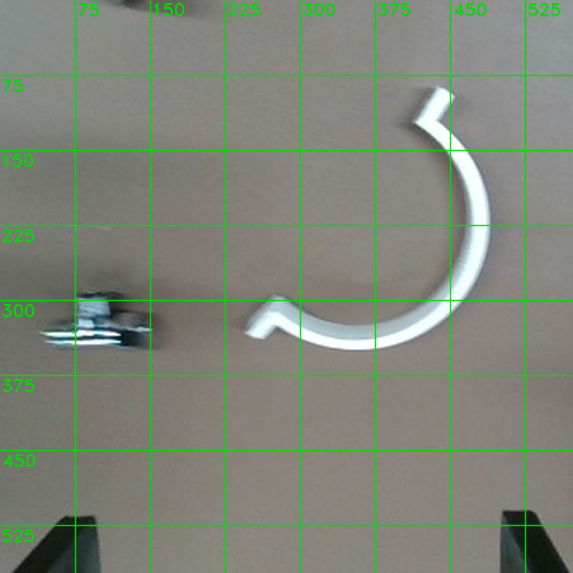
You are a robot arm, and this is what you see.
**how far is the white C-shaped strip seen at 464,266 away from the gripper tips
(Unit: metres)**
approx. 0.293 m

